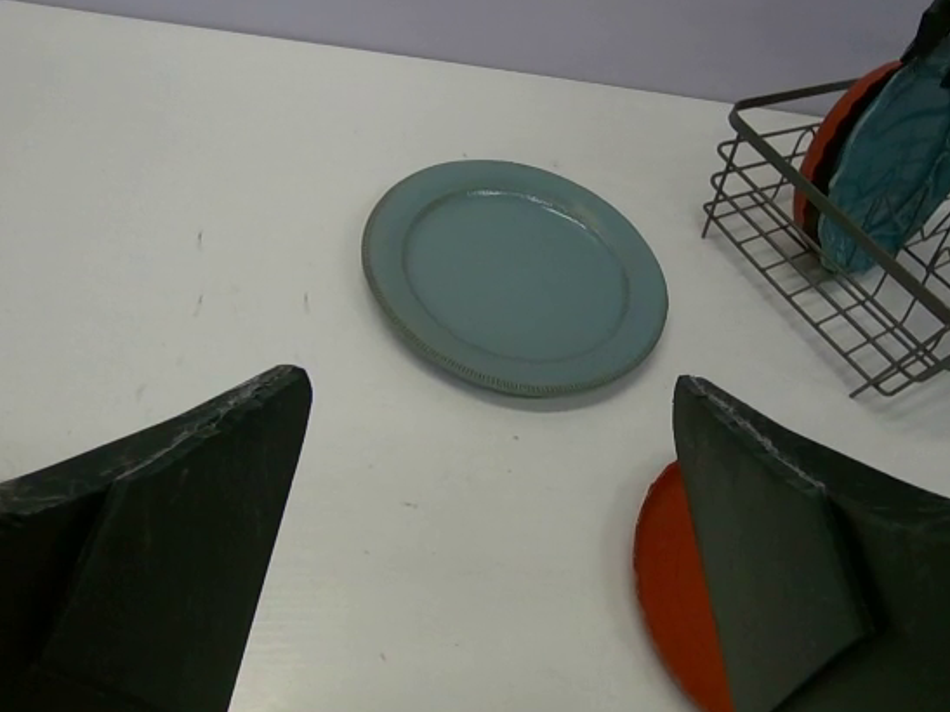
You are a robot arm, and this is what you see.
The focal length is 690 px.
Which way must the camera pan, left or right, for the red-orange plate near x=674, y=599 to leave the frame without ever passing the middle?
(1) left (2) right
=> (1) left
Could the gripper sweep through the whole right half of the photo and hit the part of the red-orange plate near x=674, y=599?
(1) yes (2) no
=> (1) yes
